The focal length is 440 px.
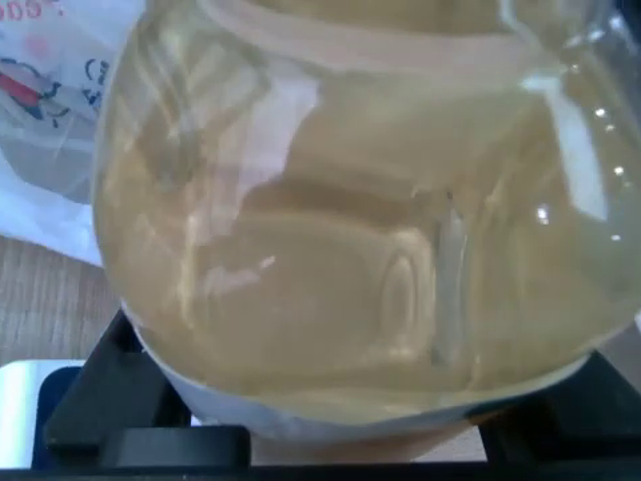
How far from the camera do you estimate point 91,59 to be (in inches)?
11.81

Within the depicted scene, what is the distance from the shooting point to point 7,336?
0.680 ft

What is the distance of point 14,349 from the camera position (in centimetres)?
20.7

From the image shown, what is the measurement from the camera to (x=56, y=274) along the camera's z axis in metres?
0.238
